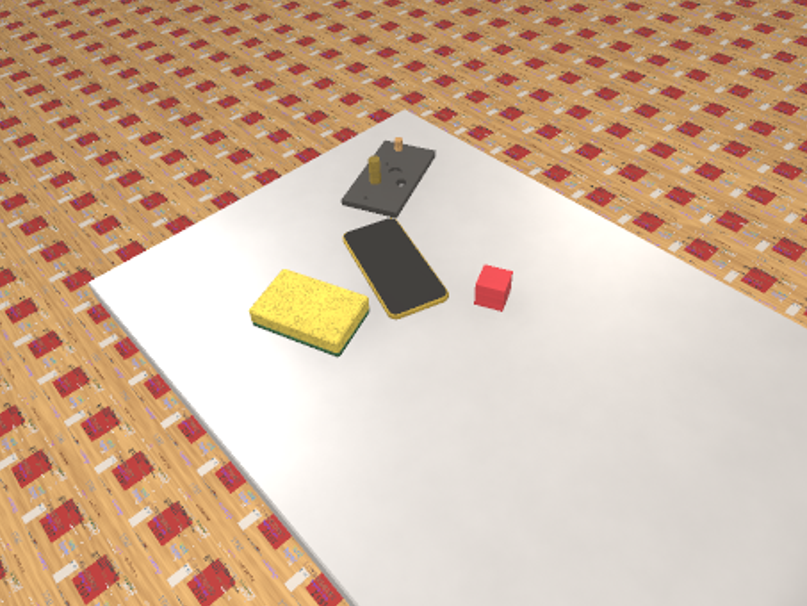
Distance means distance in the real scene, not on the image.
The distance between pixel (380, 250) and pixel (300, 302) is 13 centimetres.
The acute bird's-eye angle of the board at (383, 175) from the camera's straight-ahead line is 25°.
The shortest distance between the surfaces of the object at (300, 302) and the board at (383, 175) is 15 centimetres.
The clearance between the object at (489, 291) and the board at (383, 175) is 16 centimetres.
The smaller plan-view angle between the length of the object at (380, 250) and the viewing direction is 23°.
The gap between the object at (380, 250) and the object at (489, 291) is 3 centimetres.
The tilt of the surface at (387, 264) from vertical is 90°.
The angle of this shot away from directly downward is 42°.
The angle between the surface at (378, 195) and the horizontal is 0°.
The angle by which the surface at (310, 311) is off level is 0°.
